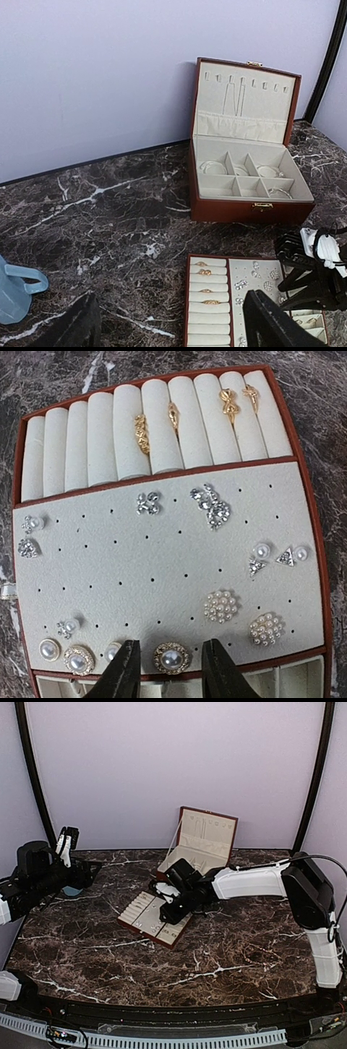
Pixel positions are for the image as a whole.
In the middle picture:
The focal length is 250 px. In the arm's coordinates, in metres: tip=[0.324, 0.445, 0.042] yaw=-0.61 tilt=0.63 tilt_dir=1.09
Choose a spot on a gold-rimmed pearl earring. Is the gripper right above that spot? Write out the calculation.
Gold-rimmed pearl earring: at (172, 658)
Spot straight below the gripper: (171, 648)
Gap right in the picture ≈ 0.000 m
Gap up in the picture ≈ -0.005 m
Picture right, in the arm's axes = (cos(yaw), sin(yaw)) = (cos(-0.61), sin(-0.61)) = (0.820, -0.573)
Picture up, in the arm's axes = (-sin(yaw), cos(yaw)) = (0.573, 0.820)
Move = gap right * picture right + gap up * picture up = 0.000 * (0.820, -0.573) + (-0.005) * (0.573, 0.820) = (-0.003, -0.004) m
New position = tip + move = (0.324, 0.445) + (-0.003, -0.004) = (0.321, 0.441) m
Length of the move = sqrt((-0.003)^2 + (-0.004)^2) = 0.005 m
Lined up (within 0.02 m)? 0.005 < 0.02, so yes
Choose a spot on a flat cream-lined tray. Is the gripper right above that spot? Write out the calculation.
Flat cream-lined tray: at (17, 495)
Spot straight below the gripper: (171, 648)
Gap right in the picture ≈ -0.088 m
Gap up in the picture ≈ 0.072 m
Picture right, in the arm's axes = (cos(yaw), sin(yaw)) = (cos(-0.61), sin(-0.61)) = (0.820, -0.573)
Picture up, in the arm's axes = (-sin(yaw), cos(yaw)) = (0.573, 0.820)
Move = gap right * picture right + gap up * picture up = -0.088 * (0.820, -0.573) + 0.072 * (0.573, 0.820) = (-0.031, 0.109) m
New position = tip + move = (0.324, 0.445) + (-0.031, 0.109) = (0.293, 0.554) m
Length of the move = sqrt((-0.031)^2 + 0.109^2) = 0.113 m
Lined up (within 0.02 m)? 0.113 >= 0.02, so no
